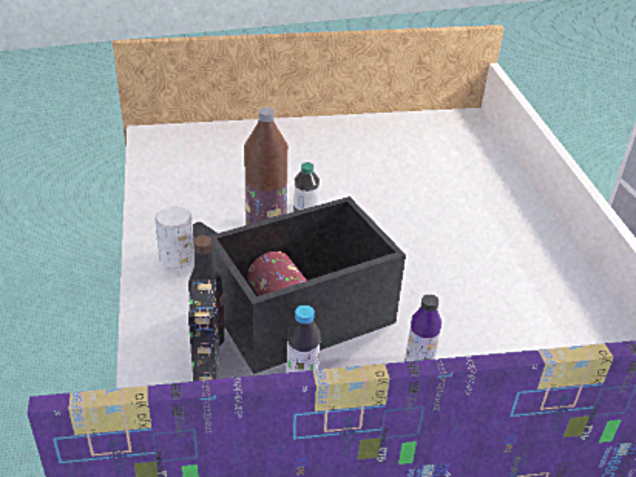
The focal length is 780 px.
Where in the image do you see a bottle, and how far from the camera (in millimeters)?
(266, 170), 1520 millimeters

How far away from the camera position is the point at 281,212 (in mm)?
1602

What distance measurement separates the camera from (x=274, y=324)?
4.338 ft

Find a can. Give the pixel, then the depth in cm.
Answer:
(175, 236), 153.3 cm

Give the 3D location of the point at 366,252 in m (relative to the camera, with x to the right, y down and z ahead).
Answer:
(0.092, 0.027, 1.493)

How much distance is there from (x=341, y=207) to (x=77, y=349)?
1.329m

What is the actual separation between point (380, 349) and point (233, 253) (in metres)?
0.324

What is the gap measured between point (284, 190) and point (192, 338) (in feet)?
1.461

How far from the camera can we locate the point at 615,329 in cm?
150.6

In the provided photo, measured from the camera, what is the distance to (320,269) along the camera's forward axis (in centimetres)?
158.3

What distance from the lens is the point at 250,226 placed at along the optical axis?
4.699 feet

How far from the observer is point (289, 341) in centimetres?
129.3

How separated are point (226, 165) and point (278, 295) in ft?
2.261

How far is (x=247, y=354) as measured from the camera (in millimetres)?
1371

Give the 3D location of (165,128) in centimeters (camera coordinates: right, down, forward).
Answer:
(-40.0, -28.7, 202.6)

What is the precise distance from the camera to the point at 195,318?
3.985 ft
